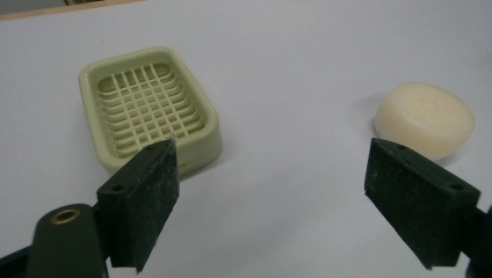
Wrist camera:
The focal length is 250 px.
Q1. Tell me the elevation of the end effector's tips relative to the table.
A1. About 7.4 cm

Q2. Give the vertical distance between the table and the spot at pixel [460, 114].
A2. About 3.5 cm

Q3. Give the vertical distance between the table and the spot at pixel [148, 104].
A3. About 1.6 cm

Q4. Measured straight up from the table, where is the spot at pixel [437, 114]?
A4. About 3.5 cm

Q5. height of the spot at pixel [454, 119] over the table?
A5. About 3.4 cm

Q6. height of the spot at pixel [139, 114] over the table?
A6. About 1.7 cm

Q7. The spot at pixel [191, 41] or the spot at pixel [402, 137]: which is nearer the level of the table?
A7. The spot at pixel [191, 41]

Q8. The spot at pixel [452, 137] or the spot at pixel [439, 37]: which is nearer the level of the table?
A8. The spot at pixel [439, 37]

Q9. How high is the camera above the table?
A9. About 16.8 cm

